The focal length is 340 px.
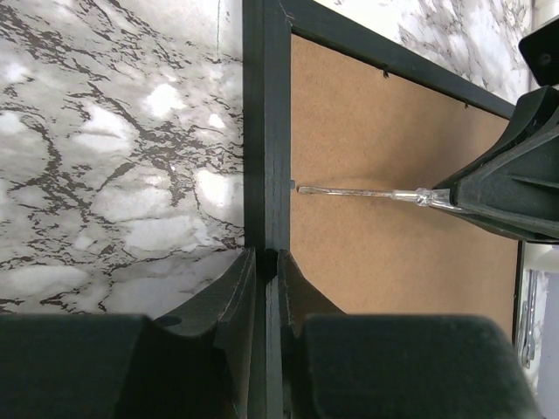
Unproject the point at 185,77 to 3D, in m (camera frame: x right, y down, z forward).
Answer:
(-0.037, -0.053, 0.132)

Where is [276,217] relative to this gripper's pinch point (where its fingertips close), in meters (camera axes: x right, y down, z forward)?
(0.004, -0.017, 0.002)

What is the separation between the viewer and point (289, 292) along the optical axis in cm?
9.4

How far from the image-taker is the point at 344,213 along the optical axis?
0.19 metres

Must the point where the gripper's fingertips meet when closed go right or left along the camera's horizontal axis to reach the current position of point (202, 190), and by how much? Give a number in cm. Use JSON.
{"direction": "left", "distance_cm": 2.6}

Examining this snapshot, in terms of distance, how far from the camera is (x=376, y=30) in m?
0.21

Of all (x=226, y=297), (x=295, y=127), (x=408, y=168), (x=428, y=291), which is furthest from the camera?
(x=428, y=291)

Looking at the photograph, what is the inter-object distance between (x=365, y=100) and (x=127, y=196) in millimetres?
137

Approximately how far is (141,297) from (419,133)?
0.670 feet

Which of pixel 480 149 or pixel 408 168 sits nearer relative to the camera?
pixel 408 168

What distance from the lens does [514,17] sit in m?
0.39

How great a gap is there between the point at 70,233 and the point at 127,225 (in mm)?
18

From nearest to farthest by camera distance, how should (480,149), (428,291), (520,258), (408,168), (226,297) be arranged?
(226,297) → (408,168) → (428,291) → (480,149) → (520,258)

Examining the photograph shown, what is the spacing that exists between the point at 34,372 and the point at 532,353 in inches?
28.31

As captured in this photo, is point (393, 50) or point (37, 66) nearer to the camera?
point (37, 66)

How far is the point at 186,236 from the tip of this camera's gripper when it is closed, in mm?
35

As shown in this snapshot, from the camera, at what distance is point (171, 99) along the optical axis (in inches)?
5.06

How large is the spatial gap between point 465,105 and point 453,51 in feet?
0.16

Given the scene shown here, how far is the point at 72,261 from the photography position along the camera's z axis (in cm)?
11.1

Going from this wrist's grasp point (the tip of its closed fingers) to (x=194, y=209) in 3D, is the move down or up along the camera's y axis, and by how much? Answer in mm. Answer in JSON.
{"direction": "up", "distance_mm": 20}

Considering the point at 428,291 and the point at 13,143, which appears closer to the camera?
the point at 13,143

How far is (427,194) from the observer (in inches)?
7.10

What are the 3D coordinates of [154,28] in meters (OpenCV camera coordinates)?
(-0.046, -0.067, 0.122)

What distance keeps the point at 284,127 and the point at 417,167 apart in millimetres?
130

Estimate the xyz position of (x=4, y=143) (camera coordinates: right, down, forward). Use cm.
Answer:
(-8.0, -2.0, 9.7)

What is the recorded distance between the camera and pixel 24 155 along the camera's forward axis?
0.329ft

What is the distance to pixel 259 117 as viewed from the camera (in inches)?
5.69
